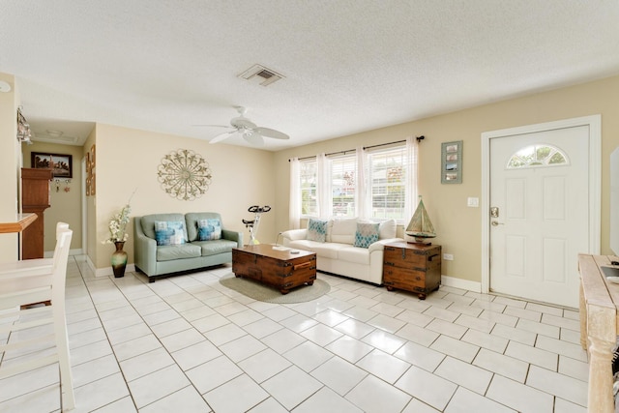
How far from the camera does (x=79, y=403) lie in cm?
164

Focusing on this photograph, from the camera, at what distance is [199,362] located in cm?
207

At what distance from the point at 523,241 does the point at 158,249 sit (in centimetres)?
504

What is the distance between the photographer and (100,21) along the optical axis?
6.36 feet

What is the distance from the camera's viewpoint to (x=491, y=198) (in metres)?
3.57

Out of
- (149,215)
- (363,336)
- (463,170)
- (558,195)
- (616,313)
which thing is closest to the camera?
(616,313)

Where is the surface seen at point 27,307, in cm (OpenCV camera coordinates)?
(-325, 116, 312)

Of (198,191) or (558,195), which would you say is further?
(198,191)

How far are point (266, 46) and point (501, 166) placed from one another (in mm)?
3190

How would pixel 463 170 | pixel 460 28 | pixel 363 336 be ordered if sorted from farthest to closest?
pixel 463 170 > pixel 363 336 > pixel 460 28

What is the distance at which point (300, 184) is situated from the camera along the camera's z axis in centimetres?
618

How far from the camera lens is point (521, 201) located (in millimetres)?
3344

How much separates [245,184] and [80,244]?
12.5 ft

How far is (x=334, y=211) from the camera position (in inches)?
218

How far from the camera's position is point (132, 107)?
3.69 m

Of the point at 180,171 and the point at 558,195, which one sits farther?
the point at 180,171

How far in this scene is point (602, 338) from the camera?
3.72 ft

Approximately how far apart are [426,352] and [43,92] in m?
4.88

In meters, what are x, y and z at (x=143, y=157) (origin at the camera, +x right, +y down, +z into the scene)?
(-2.96, -0.88, 4.82)

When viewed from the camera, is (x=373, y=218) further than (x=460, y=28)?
Yes

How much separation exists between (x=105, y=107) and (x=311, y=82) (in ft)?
9.57

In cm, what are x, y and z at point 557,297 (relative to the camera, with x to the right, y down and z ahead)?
(286, 105, 312)

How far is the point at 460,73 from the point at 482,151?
1327 mm
